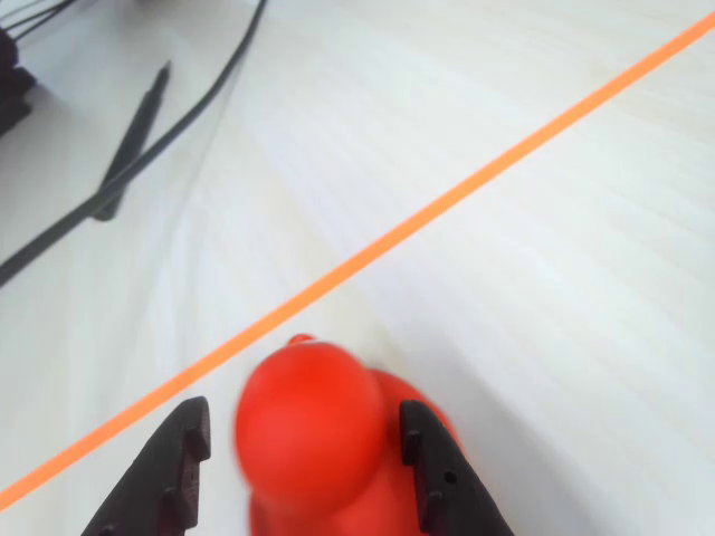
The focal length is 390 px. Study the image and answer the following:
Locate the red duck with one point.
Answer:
[308,430]

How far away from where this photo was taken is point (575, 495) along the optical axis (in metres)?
0.101

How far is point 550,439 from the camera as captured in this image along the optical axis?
0.111 metres

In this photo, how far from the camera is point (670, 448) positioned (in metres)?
0.099

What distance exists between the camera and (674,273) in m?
0.127

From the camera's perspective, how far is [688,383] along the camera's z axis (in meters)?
0.107

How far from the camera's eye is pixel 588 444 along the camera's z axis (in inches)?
4.21

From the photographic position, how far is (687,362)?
0.361ft

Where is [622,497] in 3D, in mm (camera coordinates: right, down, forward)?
(75, 52, 97)

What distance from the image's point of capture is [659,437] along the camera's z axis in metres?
0.102

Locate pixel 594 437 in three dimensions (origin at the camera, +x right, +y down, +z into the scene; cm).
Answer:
(7.4, 4.0, 10.8)
